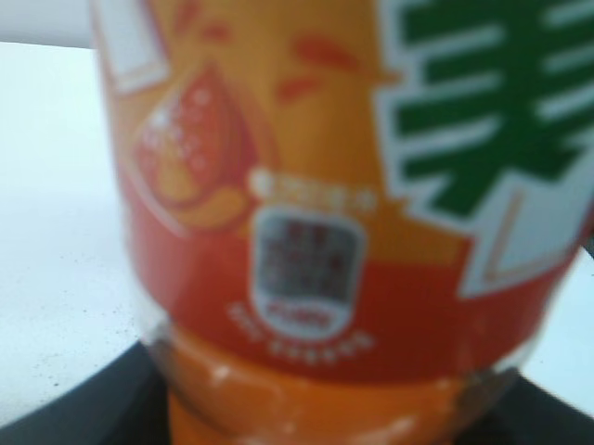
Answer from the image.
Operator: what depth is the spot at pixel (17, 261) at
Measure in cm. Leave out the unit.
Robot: 18.6
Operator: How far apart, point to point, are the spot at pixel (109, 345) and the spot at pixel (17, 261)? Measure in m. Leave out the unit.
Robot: 0.059
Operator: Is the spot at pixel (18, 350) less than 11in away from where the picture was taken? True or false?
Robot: True.
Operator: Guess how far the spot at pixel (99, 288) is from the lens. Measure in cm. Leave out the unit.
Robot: 18.1
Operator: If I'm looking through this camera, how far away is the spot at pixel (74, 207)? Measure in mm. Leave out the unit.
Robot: 218
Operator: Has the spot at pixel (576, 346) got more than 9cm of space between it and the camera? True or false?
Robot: True.
